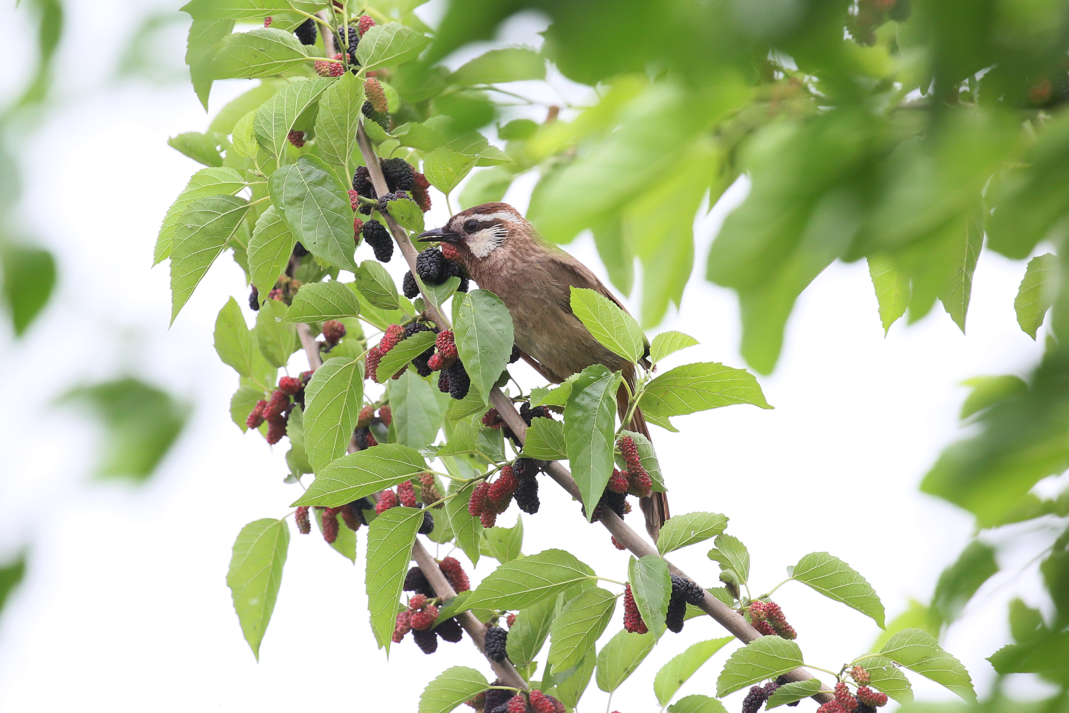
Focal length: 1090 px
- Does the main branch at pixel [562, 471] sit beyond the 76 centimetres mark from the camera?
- No
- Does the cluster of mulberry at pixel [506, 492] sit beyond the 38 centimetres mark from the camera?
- Yes
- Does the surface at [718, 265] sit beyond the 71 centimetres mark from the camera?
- No
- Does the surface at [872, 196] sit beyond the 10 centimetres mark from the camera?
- Yes
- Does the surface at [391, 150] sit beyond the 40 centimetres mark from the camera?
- Yes
